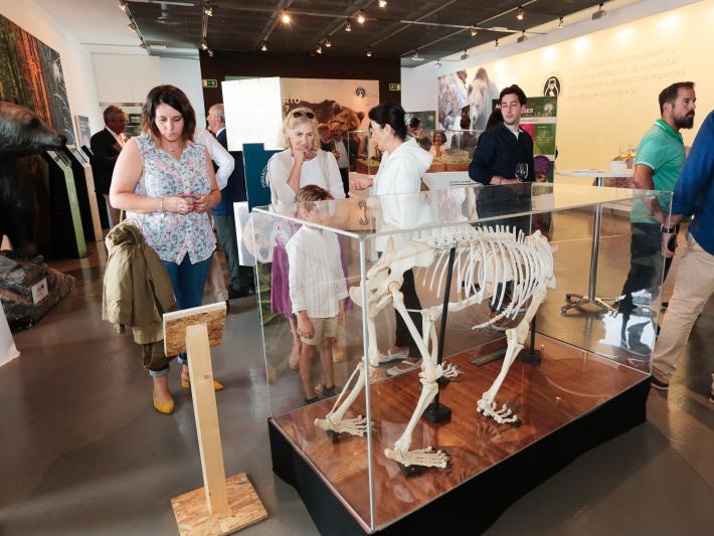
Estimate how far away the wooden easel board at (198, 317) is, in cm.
185.7
